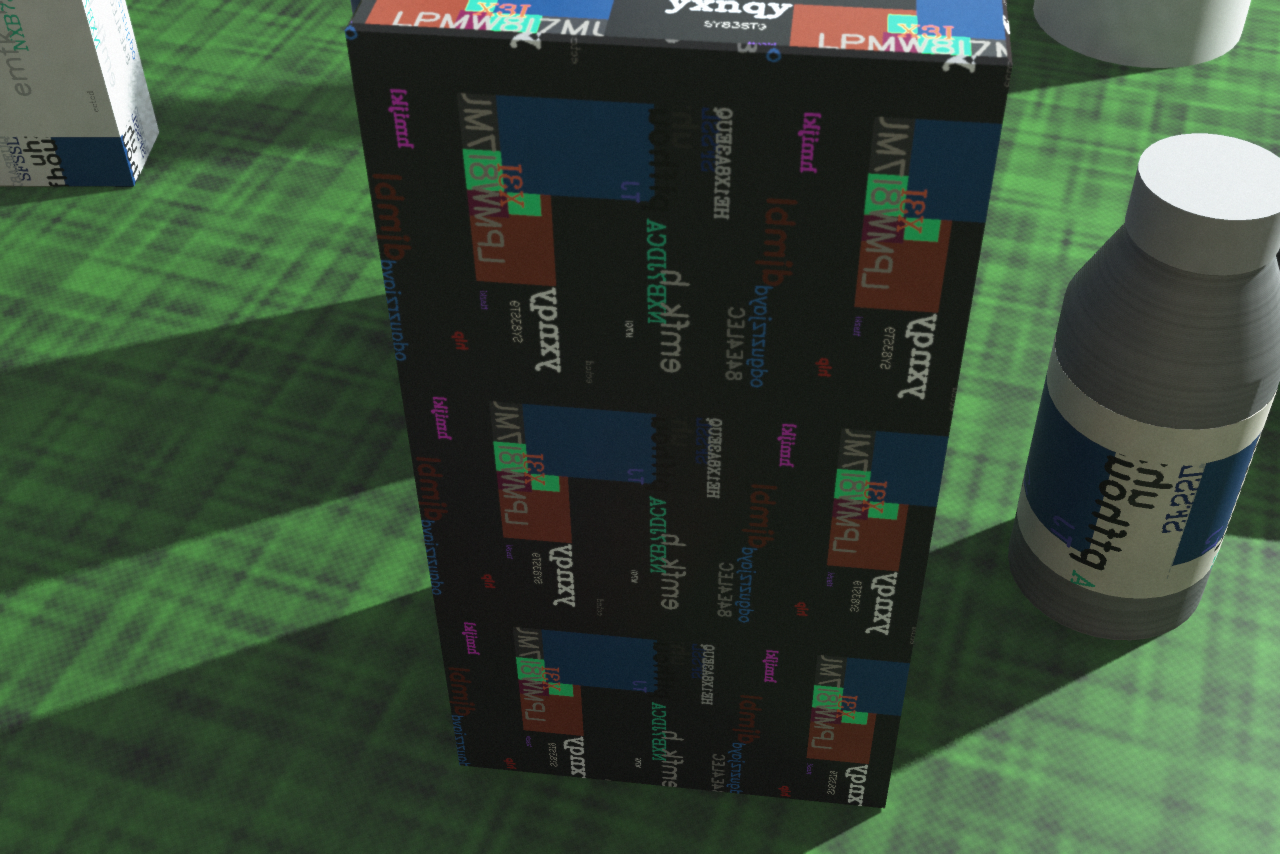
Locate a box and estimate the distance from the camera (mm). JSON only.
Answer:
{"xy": [680, 363], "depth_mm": 250}

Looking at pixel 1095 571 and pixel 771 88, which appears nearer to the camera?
pixel 771 88

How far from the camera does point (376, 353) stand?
44.0 centimetres

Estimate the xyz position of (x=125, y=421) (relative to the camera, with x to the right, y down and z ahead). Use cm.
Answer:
(-14.0, -0.2, 42.0)

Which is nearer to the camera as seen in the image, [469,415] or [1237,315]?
[469,415]

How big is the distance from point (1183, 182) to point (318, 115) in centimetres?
32.5

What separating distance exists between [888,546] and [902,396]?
3.5 centimetres

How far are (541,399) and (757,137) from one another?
0.064 m

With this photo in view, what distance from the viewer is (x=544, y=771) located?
13.15 inches

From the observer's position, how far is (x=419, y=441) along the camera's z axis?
270mm

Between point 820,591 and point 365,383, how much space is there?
0.189 meters

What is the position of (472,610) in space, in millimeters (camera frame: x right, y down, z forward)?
(-33, 36, 300)

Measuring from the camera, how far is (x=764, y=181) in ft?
0.736

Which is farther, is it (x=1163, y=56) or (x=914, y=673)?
(x=1163, y=56)

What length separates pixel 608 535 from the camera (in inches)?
11.03

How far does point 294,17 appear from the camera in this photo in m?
0.586

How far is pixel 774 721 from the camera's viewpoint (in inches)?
12.27

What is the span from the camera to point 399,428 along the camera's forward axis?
16.42 inches
